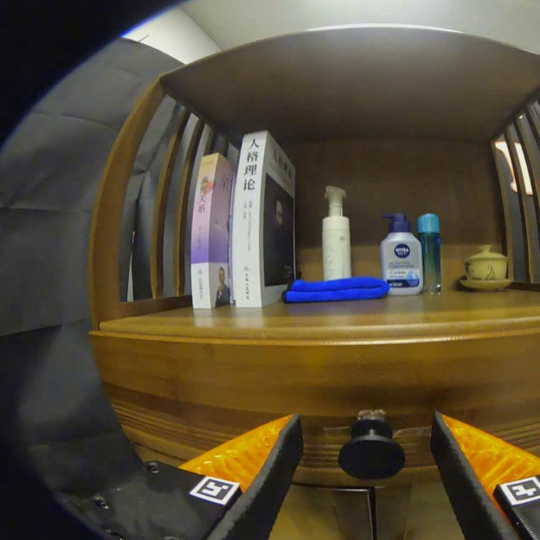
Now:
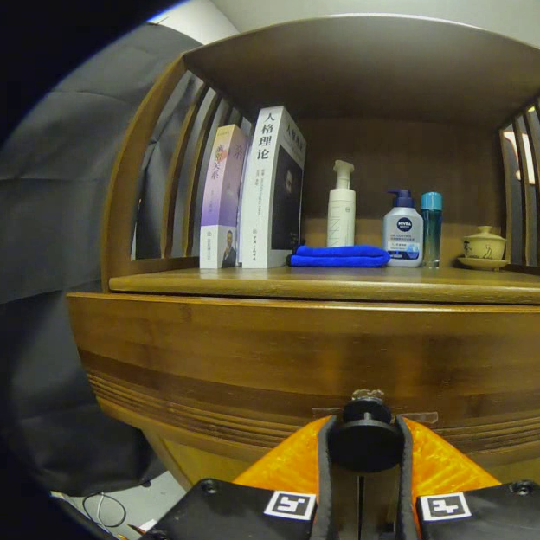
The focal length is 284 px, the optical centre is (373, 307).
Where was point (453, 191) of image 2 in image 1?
[449, 208]
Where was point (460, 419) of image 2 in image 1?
hidden
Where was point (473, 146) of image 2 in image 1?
[466, 160]
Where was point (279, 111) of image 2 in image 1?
[263, 136]
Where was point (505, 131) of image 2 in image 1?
[497, 142]
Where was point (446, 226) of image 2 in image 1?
[445, 247]
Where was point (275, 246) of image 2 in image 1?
[269, 282]
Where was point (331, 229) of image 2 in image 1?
[327, 260]
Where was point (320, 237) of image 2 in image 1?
[316, 269]
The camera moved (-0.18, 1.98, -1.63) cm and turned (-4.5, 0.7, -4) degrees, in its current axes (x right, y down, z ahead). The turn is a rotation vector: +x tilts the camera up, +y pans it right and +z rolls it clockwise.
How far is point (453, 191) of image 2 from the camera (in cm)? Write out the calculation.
In image 1: (449, 208)
Lens distortion: too large to triangulate
Estimated depth ≈ 51.9 cm
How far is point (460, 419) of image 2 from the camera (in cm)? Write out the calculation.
In image 1: hidden, so can't triangulate
Estimated depth ≈ 18.5 cm
